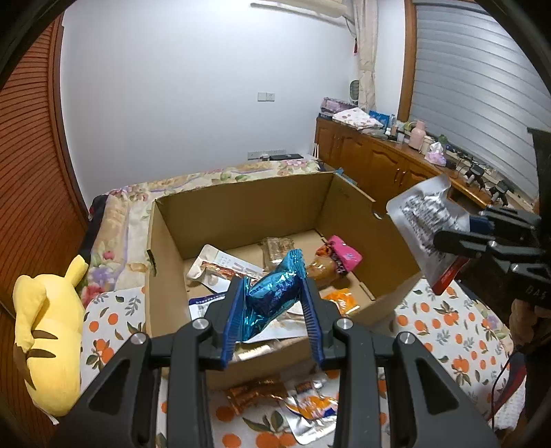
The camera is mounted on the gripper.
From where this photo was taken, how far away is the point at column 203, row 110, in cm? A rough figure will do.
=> 158 centimeters.
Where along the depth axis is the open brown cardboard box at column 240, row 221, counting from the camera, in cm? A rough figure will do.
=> 34 centimeters.
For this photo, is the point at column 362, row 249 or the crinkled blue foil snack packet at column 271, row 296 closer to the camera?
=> The crinkled blue foil snack packet at column 271, row 296.
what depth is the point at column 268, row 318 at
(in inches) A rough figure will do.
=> 5 inches.
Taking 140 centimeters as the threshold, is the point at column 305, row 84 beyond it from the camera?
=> Yes.
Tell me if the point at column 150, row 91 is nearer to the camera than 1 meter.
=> No.
